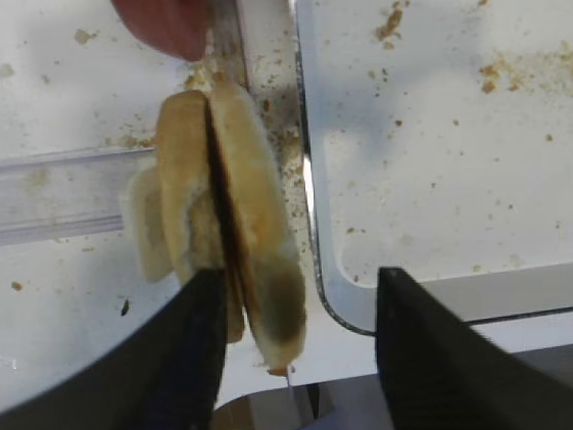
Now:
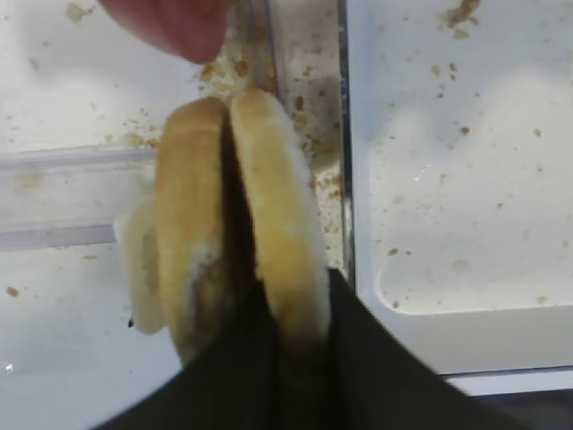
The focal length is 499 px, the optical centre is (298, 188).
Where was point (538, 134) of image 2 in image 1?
[457, 123]
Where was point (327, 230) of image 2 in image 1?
[294, 215]
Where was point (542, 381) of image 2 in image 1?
hidden
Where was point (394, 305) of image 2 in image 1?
[355, 280]
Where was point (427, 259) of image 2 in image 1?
[379, 236]
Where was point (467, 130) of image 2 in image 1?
[400, 122]
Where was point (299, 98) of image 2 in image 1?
[266, 101]
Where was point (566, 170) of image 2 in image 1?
[482, 152]
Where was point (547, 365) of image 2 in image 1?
[484, 317]
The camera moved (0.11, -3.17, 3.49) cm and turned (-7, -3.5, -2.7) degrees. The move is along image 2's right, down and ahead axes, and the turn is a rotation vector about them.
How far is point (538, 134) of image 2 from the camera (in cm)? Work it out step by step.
Same point in image 1: (457, 123)
Lens distortion: small
With the camera's turn undone = (457, 123) rotated by (7, 3.5, 2.7) degrees = (500, 66)
Disparity in y = 66 - 134 = -68 px
Pixels from centre = 66 - 188 = -122 px
Depth = (focal length * move down - pixels from centre * move ahead) / disparity = (499 * (-3.17) - (-122) * 3.49) / (-68) = (-1581.83 - (-425.78)) / (-68) = -1156.05 / (-68) = 17.0 cm
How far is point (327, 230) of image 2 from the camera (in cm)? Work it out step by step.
Same point in image 1: (294, 215)
Lens distortion: small
With the camera's turn undone = (294, 215) rotated by (7, 3.5, 2.7) degrees = (325, 154)
Disparity in y = 154 - 230 = -76 px
Pixels from centre = 154 - 188 = -34 px
Depth = (focal length * move down - pixels from centre * move ahead) / disparity = (499 * (-3.17) - (-34) * 3.49) / (-76) = (-1581.83 - (-118.66)) / (-76) = -1463.17 / (-76) = 19.3 cm
